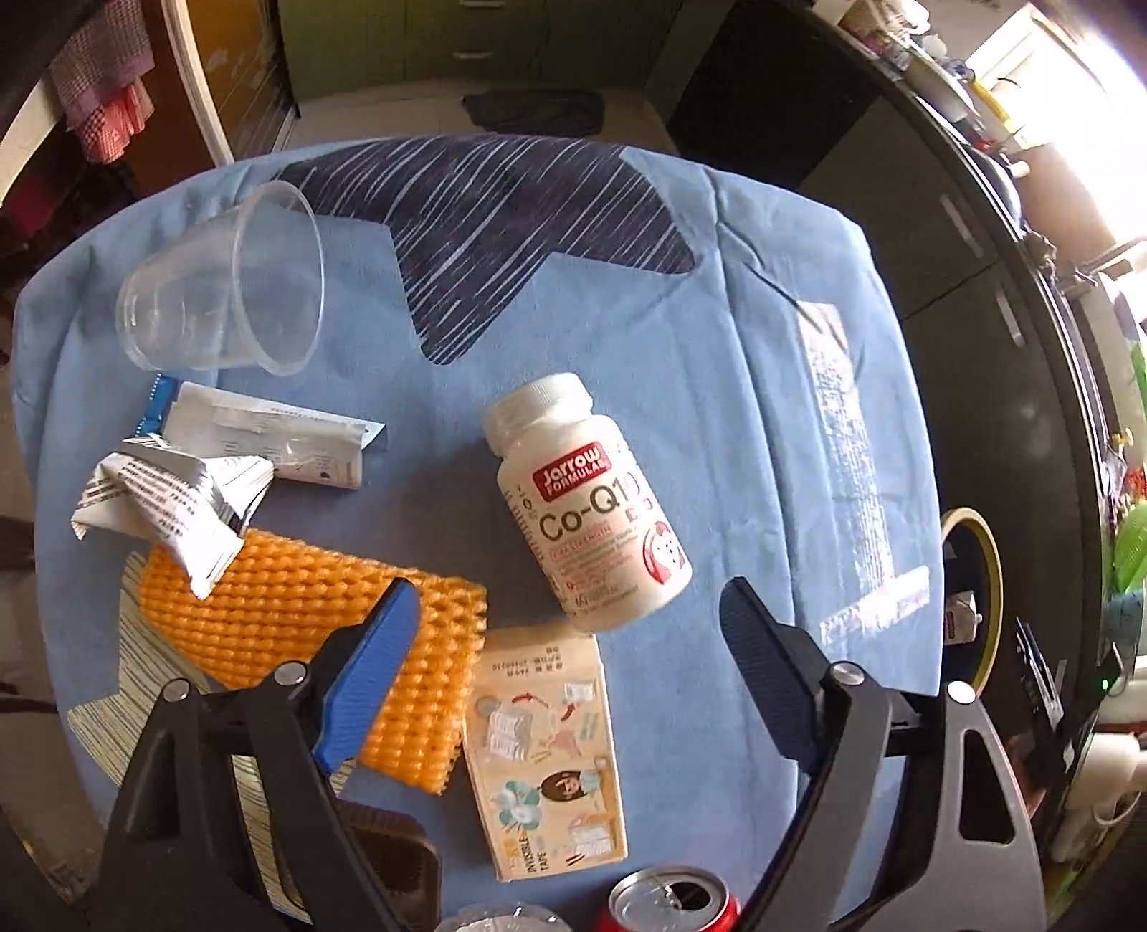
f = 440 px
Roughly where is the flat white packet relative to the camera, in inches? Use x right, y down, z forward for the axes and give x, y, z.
(-4.2, -0.5, 5.2)
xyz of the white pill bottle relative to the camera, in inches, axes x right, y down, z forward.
(0.2, 0.4, 5.2)
